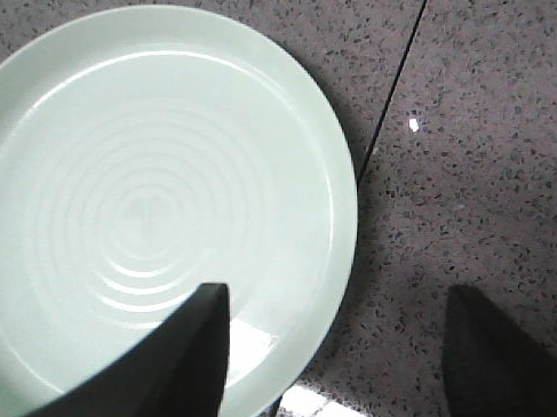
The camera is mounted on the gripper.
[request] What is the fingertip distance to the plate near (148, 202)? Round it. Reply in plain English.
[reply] The distance separating the plate near (148, 202) from the fingertips is 14 centimetres.
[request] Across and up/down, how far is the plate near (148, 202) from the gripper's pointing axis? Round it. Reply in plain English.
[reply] The sideways and vertical offset from the gripper's axis to the plate near (148, 202) is 8 centimetres to the left and 2 centimetres down.
